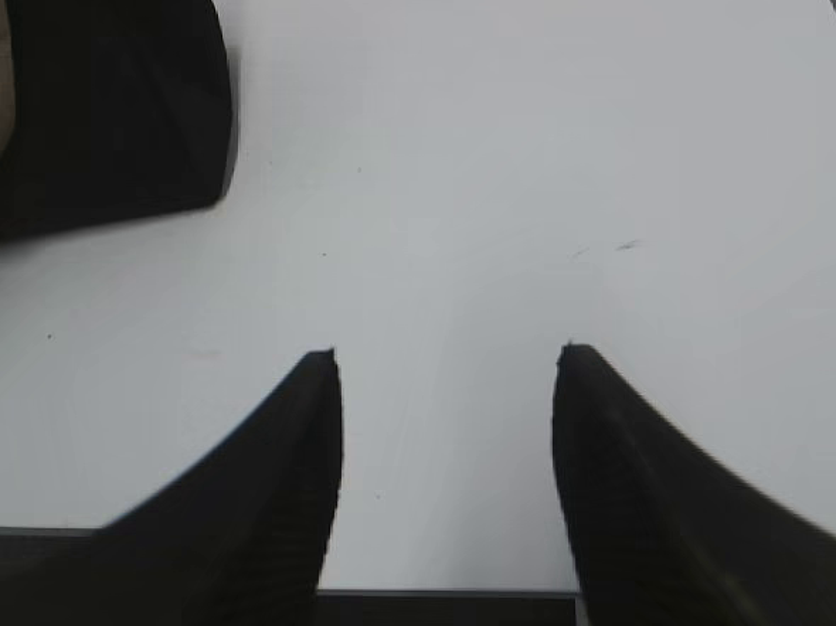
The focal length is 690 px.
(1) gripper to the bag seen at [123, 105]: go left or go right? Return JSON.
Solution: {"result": "left"}
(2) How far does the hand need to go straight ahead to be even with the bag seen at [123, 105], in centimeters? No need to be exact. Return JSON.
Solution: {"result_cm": 28}
